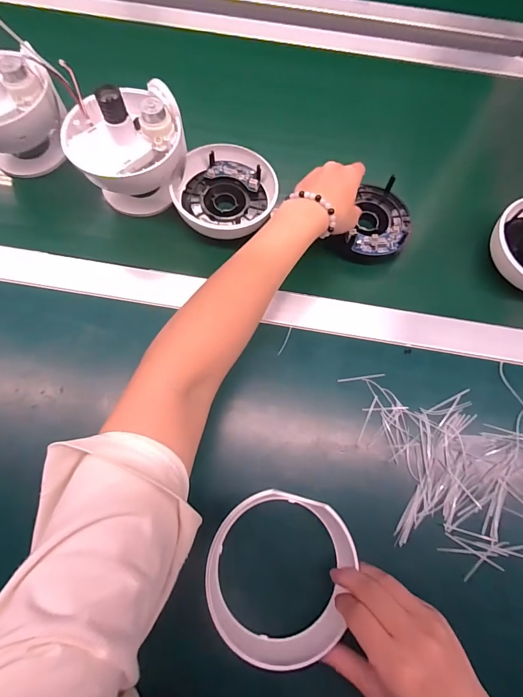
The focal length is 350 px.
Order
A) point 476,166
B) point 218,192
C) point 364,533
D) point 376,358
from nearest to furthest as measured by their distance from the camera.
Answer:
point 364,533 → point 376,358 → point 218,192 → point 476,166

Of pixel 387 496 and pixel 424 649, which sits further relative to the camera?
pixel 387 496

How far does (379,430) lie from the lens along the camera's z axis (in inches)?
13.61

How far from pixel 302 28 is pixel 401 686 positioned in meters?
0.936

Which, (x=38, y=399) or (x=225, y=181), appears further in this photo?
(x=225, y=181)

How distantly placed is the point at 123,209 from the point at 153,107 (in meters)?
0.122

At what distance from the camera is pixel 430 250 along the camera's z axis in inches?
33.72

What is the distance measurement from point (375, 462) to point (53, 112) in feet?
1.682

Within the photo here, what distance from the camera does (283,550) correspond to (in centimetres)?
31.9

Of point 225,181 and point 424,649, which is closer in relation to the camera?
point 424,649

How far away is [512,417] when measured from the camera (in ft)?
1.161

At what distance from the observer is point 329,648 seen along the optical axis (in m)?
0.258

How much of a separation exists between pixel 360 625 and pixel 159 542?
15.6 cm

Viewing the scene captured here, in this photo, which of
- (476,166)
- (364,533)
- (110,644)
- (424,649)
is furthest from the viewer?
(476,166)

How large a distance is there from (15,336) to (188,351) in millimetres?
236

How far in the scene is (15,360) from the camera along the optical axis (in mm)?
354

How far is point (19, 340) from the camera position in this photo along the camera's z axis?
1.185ft

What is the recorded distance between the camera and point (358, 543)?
0.312 m

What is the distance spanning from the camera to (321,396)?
1.164ft

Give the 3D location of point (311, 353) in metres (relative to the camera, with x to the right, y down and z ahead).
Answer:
(0.052, 0.006, 0.368)

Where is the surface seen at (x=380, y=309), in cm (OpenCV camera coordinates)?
(14.9, -4.9, 43.9)

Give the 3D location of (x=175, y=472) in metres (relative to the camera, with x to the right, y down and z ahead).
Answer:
(-0.049, 0.071, 0.200)

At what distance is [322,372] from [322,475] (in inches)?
3.96
